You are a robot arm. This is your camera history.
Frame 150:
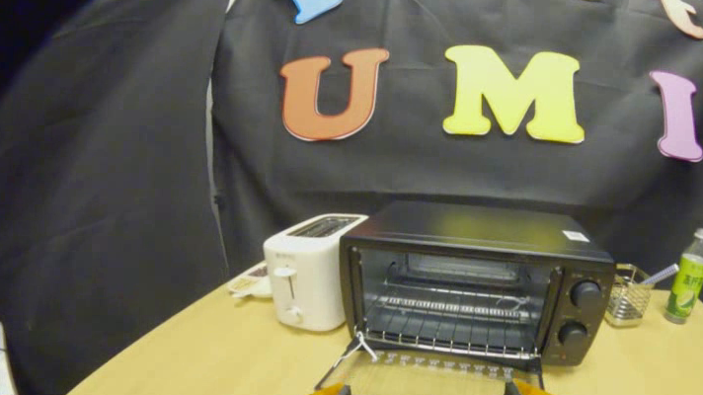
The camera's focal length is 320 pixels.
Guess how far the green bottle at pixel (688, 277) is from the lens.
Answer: around 30.6 centimetres
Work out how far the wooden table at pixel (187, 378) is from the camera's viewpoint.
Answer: around 35.9 centimetres
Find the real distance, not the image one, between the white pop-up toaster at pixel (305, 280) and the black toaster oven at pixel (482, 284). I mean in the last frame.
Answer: around 29.6 centimetres
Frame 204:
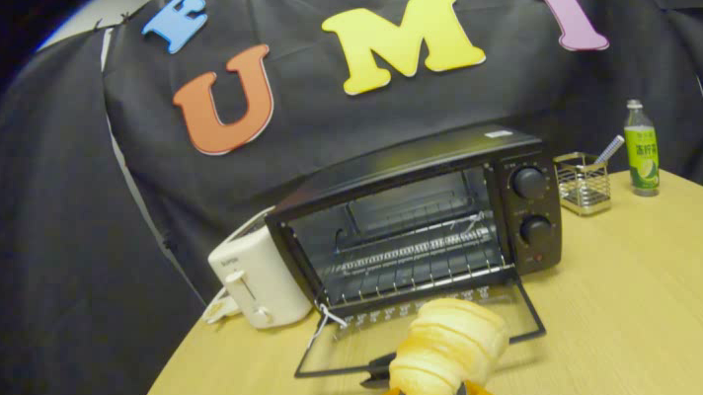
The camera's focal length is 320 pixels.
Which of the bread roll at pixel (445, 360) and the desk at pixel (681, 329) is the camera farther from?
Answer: the desk
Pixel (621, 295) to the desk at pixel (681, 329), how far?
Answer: around 8.7 centimetres
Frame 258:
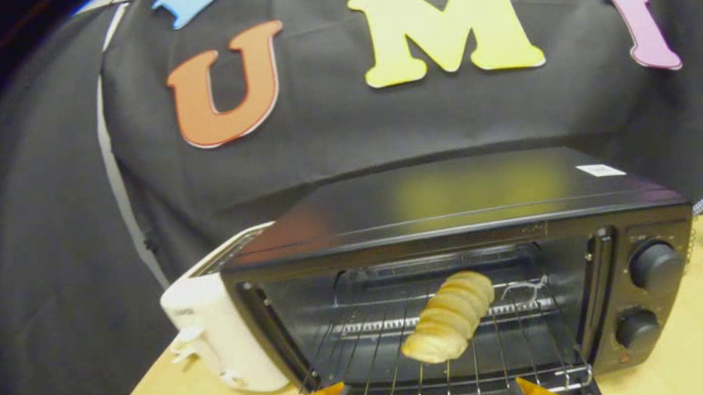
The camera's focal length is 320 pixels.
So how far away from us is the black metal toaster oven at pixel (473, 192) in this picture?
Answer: around 22.0 centimetres
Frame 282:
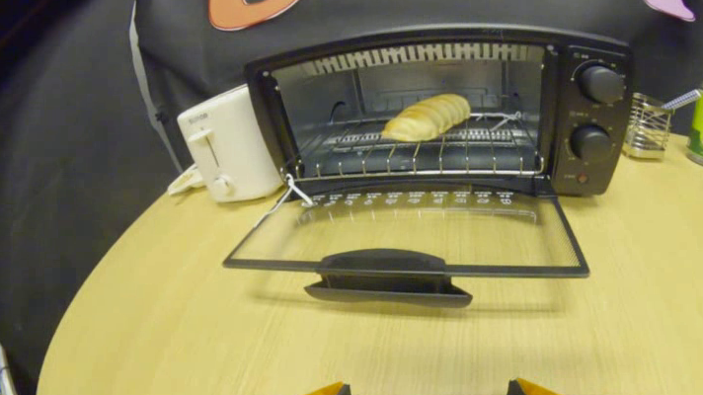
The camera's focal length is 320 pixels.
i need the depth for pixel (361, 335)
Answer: around 19.1 centimetres
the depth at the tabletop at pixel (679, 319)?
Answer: around 11.5 centimetres
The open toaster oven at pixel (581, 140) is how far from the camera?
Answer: around 21.1 centimetres
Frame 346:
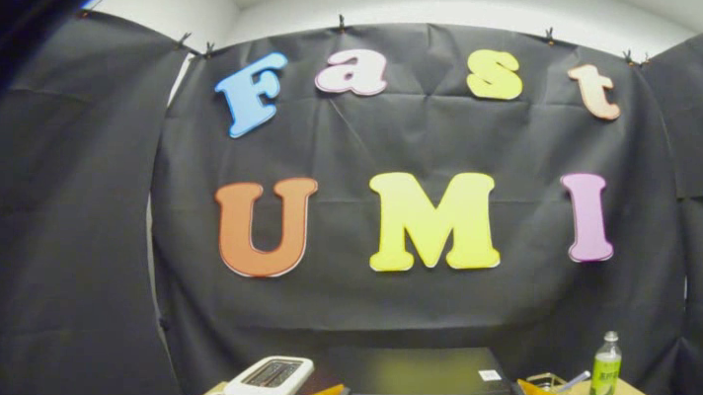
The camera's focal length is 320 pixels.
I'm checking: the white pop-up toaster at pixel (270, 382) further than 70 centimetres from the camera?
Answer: no
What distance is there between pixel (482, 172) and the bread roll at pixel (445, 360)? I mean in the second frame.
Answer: around 25.9 centimetres
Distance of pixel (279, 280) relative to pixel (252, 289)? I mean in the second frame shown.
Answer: around 5.1 centimetres
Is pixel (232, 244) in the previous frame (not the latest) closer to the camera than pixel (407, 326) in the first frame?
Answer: yes
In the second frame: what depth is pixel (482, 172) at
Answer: around 33.0 centimetres
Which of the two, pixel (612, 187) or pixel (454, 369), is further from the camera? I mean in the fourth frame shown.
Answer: pixel (612, 187)
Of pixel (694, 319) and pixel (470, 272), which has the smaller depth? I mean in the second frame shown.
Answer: pixel (694, 319)
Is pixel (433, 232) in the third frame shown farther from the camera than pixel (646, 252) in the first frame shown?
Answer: no
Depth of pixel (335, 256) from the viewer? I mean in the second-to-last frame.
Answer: around 20.2 centimetres
